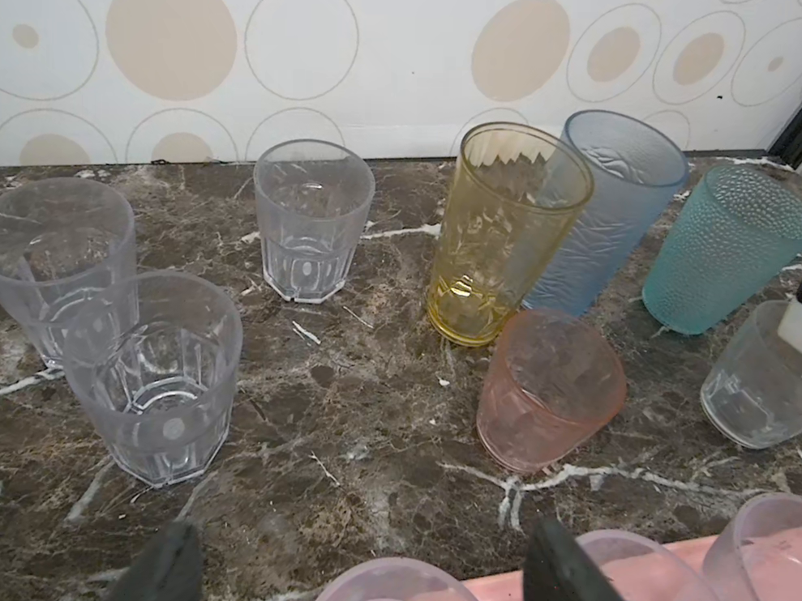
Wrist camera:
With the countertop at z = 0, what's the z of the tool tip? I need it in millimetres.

221 mm

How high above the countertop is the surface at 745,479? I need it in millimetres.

0 mm

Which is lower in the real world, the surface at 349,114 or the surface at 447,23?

the surface at 349,114

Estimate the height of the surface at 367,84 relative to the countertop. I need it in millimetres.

58 mm

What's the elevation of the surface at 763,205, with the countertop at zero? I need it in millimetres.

109 mm

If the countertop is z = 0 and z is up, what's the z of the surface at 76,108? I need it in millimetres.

33 mm

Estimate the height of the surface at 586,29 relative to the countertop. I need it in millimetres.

120 mm

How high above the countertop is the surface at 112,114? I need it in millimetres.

27 mm

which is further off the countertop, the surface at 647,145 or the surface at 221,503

the surface at 647,145

